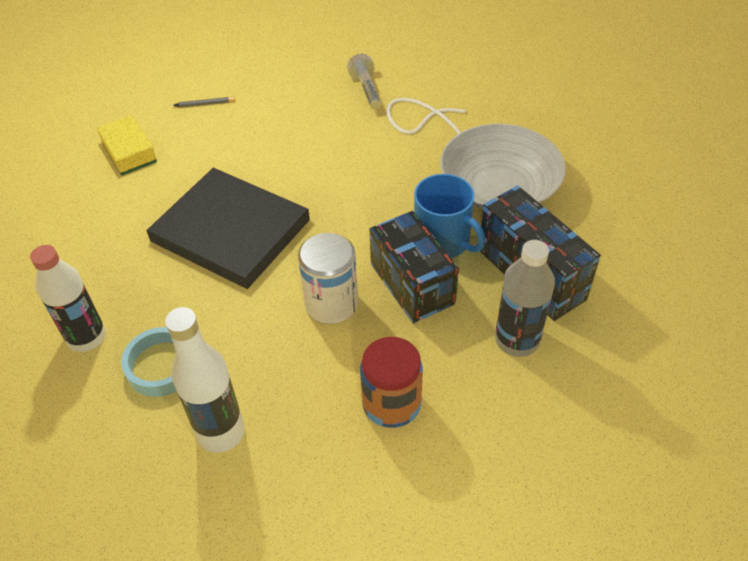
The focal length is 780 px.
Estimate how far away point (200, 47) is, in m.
1.49
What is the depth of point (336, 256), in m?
1.00
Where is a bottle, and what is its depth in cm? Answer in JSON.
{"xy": [525, 301], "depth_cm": 93.8}
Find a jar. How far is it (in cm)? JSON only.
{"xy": [391, 382], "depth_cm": 89.2}
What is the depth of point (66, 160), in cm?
129.3
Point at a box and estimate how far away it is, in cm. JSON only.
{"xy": [229, 226], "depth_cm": 115.4}
